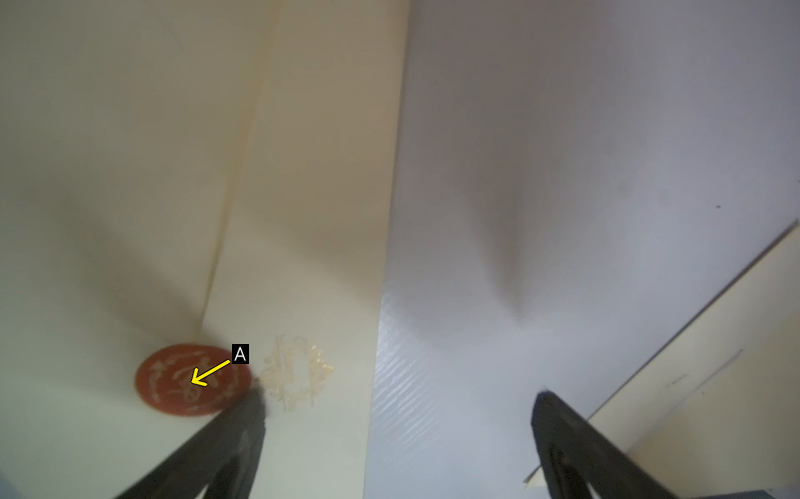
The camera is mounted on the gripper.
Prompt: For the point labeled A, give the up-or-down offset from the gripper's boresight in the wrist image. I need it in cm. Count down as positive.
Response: -1.4

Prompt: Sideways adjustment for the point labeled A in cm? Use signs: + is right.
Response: -6.5

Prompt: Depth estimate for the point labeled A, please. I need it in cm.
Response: 8.7

